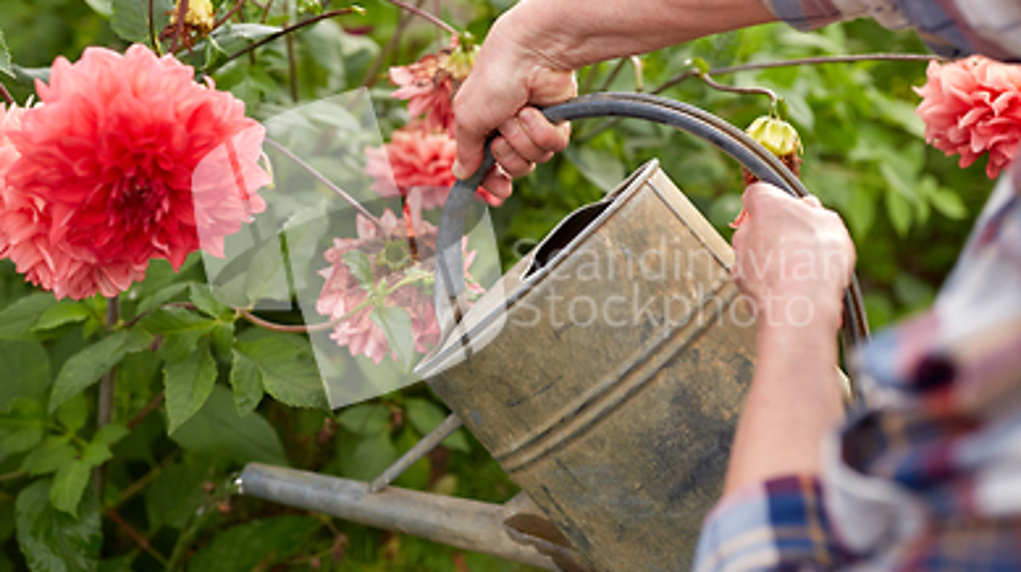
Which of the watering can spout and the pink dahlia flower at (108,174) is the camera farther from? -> The watering can spout
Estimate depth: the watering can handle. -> 25.3 inches
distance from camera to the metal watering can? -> 24.7 inches
